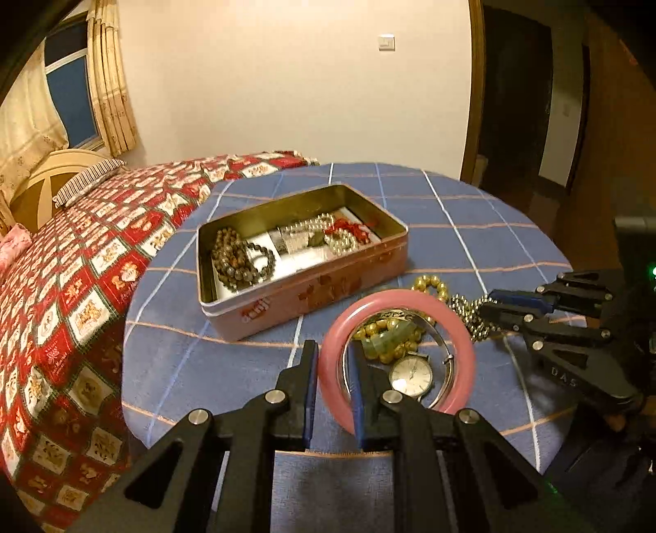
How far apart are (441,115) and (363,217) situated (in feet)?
3.871

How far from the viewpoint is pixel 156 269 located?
0.926 ft

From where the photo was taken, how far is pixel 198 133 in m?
1.702

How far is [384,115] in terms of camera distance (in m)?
1.148

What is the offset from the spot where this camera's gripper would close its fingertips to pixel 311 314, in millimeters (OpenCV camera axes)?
(-17, -6, 95)

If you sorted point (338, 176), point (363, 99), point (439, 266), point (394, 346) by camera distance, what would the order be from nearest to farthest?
point (394, 346), point (439, 266), point (338, 176), point (363, 99)

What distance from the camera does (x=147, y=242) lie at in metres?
0.357

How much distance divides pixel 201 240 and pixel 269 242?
0.282 ft

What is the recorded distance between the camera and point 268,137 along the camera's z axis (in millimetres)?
1528

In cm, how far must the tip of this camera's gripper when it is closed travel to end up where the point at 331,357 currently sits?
1.5

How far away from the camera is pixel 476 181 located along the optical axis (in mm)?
1680

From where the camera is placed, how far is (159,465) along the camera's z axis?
4.2 centimetres

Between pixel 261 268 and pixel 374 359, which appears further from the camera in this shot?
pixel 261 268

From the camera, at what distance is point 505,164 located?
149.1 centimetres

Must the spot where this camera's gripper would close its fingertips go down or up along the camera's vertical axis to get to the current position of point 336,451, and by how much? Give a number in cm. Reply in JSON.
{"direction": "down", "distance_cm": 7.0}

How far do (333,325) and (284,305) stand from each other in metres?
0.091

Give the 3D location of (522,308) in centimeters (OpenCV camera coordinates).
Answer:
(13.9, 1.9, 14.4)

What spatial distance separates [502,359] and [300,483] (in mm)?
179

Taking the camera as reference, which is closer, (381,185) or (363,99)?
(381,185)

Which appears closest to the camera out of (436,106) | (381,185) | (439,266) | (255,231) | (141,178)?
(439,266)

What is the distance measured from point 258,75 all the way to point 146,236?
1.534 m

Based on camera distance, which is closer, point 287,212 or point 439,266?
point 439,266

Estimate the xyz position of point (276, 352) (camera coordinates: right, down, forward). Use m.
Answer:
(-0.044, 0.057, 0.198)

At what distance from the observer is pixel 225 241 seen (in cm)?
27.4

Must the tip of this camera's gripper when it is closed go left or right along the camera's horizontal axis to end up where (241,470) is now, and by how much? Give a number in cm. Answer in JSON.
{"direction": "left", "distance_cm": 2.1}

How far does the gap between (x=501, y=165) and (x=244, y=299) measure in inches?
85.40

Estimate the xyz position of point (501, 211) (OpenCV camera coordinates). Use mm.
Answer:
(278, -116, 331)
